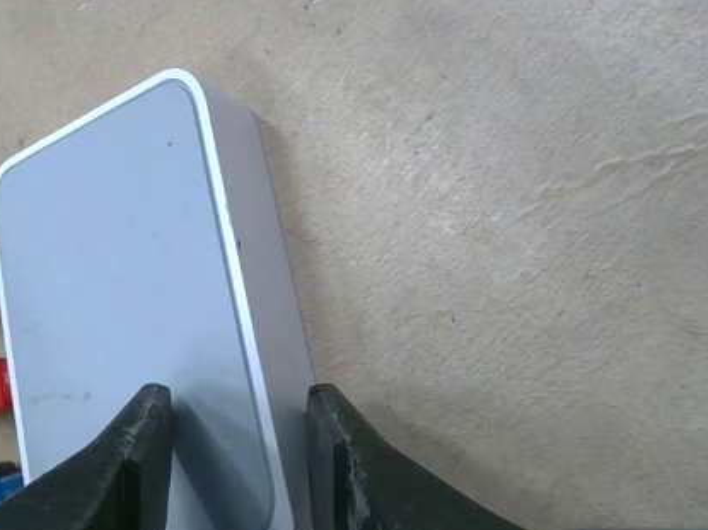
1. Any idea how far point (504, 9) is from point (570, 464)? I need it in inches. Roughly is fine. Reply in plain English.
Looks like 3 in.
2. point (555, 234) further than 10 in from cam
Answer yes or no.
no
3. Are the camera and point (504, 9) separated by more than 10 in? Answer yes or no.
no
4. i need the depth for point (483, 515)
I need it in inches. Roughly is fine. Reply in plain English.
I'd say 4 in.
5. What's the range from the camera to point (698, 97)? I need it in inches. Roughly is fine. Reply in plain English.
Approximately 5 in.
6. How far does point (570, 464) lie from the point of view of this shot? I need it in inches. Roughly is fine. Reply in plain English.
Approximately 5 in.
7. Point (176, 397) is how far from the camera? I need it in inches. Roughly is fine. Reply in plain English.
Around 6 in.
